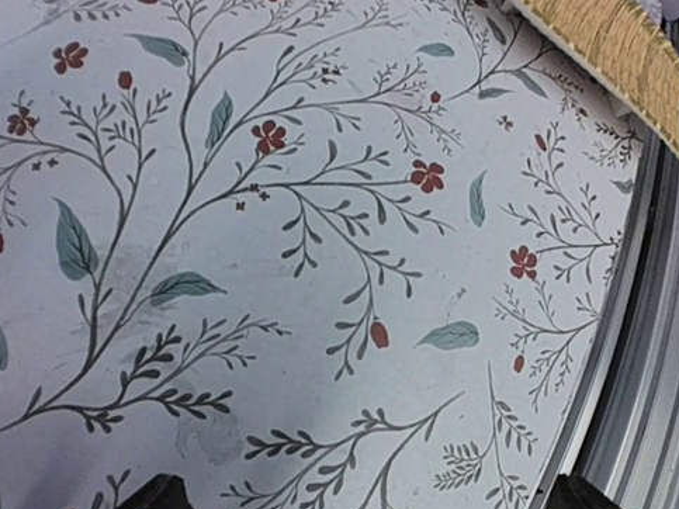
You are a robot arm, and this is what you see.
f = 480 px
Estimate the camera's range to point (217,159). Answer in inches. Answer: 7.1 inches
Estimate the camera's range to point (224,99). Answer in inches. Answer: 7.5 inches
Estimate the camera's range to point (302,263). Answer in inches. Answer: 7.1 inches
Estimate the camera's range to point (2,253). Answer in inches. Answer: 5.6 inches
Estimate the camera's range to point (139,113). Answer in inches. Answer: 6.9 inches
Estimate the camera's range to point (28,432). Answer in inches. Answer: 5.1 inches
